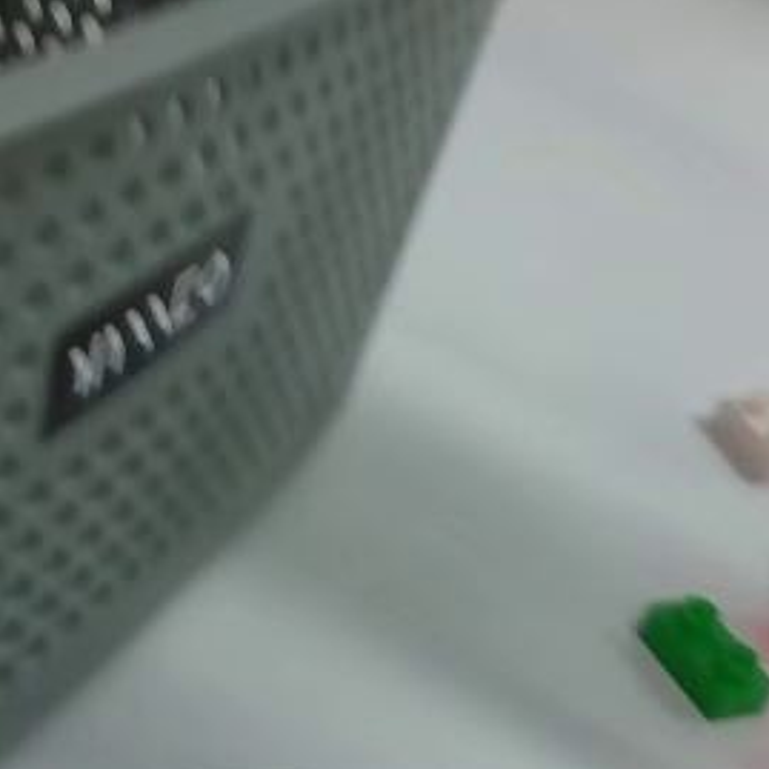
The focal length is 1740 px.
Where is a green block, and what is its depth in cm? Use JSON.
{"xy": [687, 636], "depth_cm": 40.5}
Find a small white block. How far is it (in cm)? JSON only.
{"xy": [750, 427], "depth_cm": 48.9}
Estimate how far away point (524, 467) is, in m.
0.46
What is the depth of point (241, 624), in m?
0.39
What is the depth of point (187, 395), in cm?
31.2
